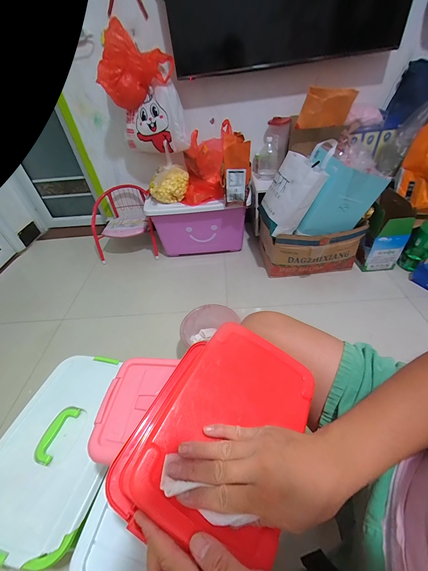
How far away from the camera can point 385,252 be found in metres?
1.196

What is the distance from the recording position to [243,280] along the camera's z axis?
1349mm

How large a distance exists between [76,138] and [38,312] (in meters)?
1.079

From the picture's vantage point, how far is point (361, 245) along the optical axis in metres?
1.216

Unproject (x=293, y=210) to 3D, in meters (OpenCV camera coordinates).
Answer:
(0.338, -0.319, 1.034)

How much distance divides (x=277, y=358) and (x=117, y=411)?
324 millimetres

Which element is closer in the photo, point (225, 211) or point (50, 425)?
point (50, 425)

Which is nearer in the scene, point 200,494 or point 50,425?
point 200,494

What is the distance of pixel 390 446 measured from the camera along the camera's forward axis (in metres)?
0.233

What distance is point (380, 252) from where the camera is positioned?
3.919 ft

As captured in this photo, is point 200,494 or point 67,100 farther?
point 67,100

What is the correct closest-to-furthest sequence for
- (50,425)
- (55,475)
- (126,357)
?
(55,475), (50,425), (126,357)

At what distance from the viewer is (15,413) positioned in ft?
2.910

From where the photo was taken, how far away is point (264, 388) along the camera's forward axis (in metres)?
0.313

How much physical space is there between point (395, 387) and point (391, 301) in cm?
103.4

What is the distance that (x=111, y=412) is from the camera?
0.455 m

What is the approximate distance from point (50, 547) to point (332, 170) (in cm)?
134.1

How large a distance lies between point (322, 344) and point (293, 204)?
76.1cm

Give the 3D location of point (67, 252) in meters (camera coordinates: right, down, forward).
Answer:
(-1.212, -0.272, 2.008)

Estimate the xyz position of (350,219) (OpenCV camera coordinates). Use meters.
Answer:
(0.617, -0.300, 1.100)

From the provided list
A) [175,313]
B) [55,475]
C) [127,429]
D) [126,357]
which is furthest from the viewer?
[175,313]

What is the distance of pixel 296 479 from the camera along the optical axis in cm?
21.4

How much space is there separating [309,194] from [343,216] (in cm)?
23.5
